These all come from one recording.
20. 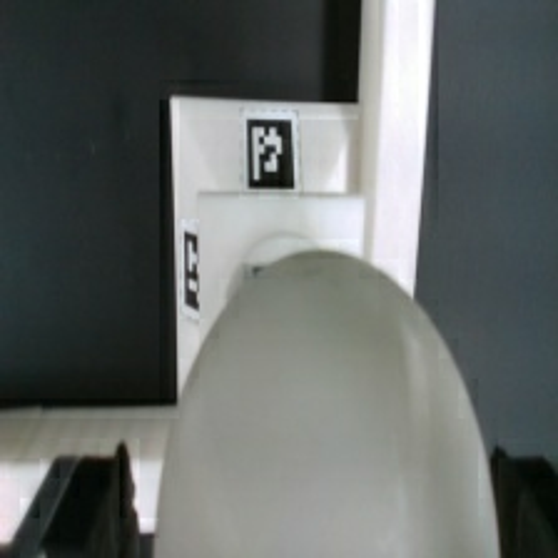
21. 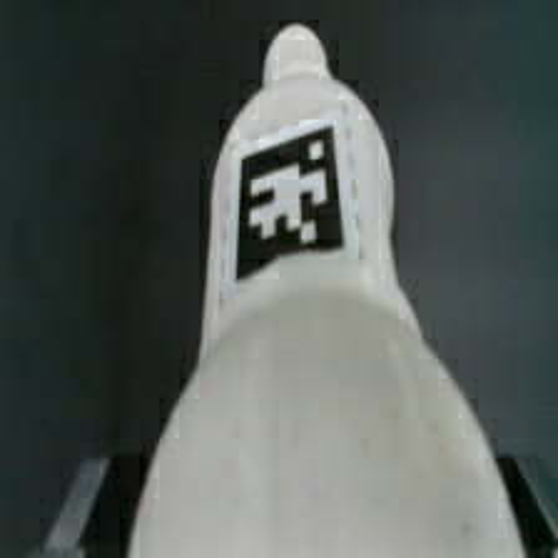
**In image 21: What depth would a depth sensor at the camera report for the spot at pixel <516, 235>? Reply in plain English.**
Looks like 9.7 in.

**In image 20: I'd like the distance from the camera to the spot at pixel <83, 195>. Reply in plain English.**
Estimated at 7.1 in.

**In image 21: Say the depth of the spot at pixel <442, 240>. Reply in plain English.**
Approximately 9.2 in.

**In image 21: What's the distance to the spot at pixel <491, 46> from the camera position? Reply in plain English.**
Estimated at 9.9 in.

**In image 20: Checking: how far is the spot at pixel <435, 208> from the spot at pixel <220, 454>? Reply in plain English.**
That's roughly 6.6 in.

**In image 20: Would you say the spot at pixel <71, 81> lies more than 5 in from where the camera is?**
Yes

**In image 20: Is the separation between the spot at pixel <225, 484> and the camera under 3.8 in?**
Yes

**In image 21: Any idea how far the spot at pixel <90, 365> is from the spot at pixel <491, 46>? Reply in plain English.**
Somewhere around 10.0 in.

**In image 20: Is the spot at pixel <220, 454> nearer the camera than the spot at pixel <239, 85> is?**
Yes

